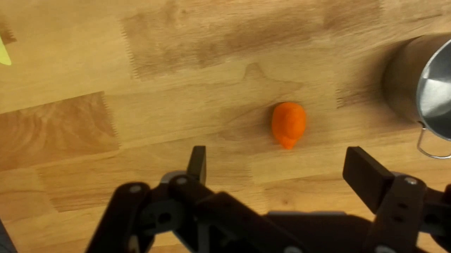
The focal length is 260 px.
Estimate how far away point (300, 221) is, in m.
0.092
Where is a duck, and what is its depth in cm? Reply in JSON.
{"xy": [289, 123], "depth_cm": 25.8}
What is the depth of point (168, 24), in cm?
27.8
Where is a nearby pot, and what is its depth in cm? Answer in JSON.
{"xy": [405, 84], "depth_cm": 22.9}
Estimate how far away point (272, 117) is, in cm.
28.2
